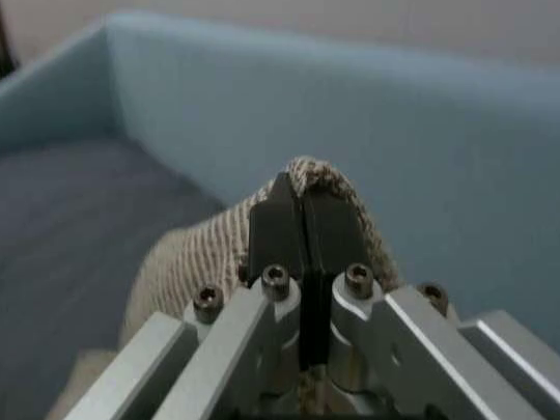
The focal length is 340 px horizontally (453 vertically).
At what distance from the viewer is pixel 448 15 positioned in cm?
59.2

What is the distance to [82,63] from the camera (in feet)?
3.96

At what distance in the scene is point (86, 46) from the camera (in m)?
1.20

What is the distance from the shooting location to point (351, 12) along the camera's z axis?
2.319ft

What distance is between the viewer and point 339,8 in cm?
71.9

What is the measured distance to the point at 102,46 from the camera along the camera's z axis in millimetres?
1240

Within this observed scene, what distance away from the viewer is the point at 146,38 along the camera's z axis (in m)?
1.02

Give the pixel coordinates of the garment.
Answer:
(194, 259)

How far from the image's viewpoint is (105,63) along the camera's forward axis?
126.4cm
